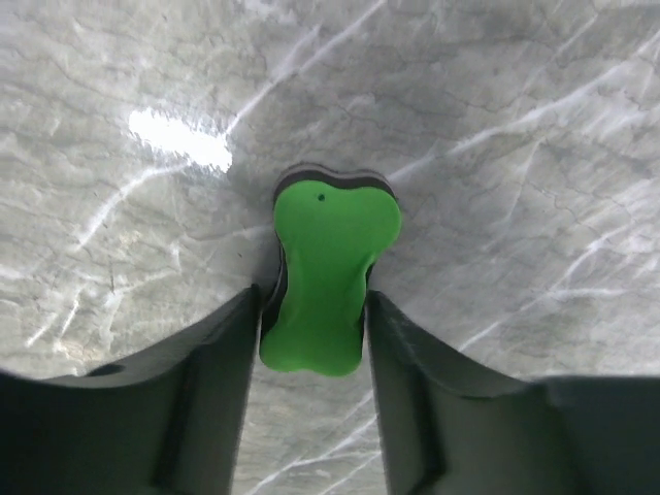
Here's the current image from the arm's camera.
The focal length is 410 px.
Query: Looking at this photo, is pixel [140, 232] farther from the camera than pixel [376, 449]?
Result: No.
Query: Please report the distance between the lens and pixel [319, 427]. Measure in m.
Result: 0.190 m.
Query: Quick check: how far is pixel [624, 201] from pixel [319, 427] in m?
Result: 0.155 m.
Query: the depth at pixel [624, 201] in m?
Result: 0.135 m.
